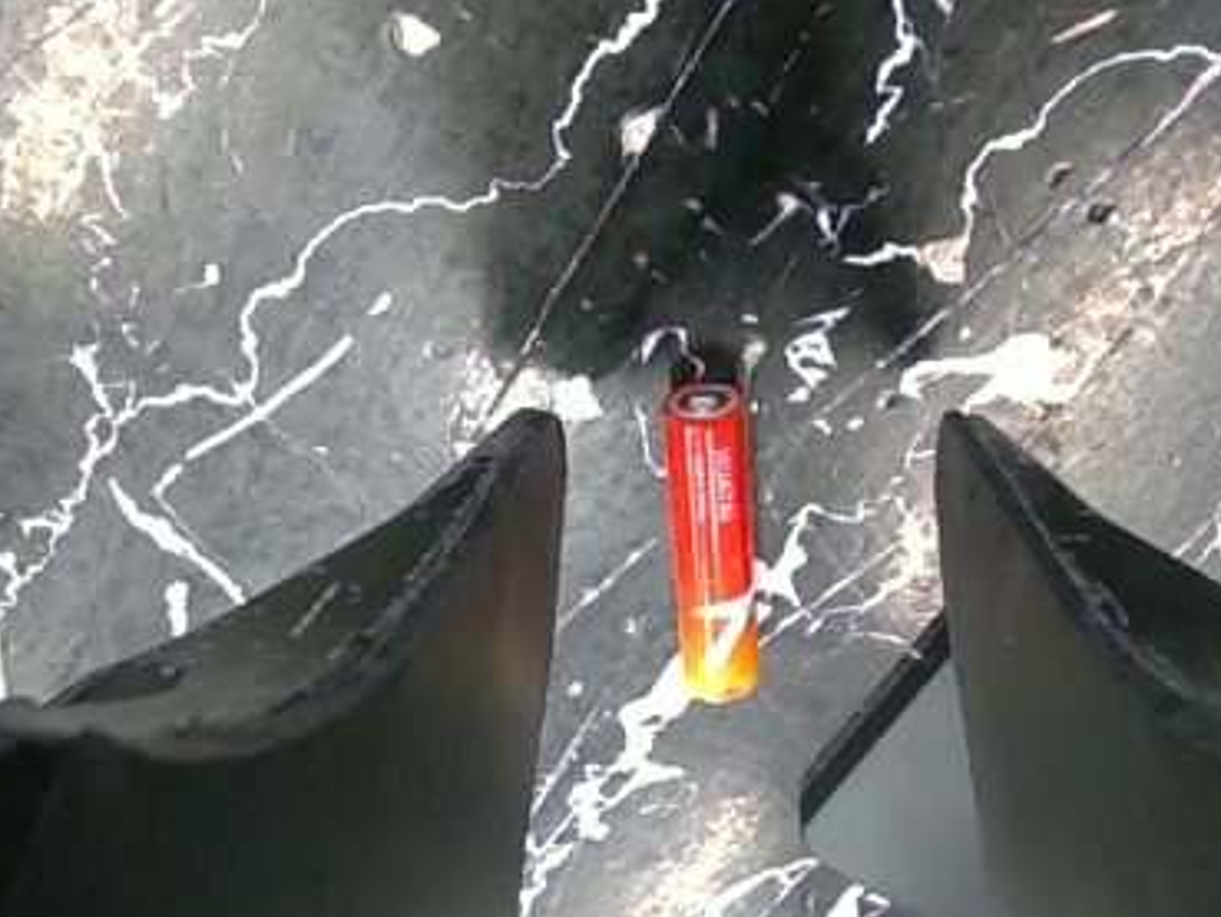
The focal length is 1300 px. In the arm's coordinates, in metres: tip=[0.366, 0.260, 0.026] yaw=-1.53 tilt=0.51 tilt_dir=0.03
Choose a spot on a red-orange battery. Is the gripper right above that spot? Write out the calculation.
Red-orange battery: pixel (703, 412)
Where the gripper would land: (755, 401)
Gap right in the image ≈ -0.007 m
Gap up in the image ≈ 0.000 m
Image right, in the arm's axes = (cos(yaw), sin(yaw)) = (cos(-1.53), sin(-1.53)) = (0.041, -0.999)
Image up, in the arm's axes = (-sin(yaw), cos(yaw)) = (0.999, 0.041)
Move = gap right × image right + gap up × image up = -0.007 × (0.041, -0.999) + 0.000 × (0.999, 0.041) = (0.000, 0.007) m
Target = tip + move = (0.366, 0.260) + (0.000, 0.007) = (0.366, 0.267) m
Distance to move = √(0.000² + 0.007²) = 0.007 m
Lined up (within 0.02 m)? 0.007 < 0.02, so yes
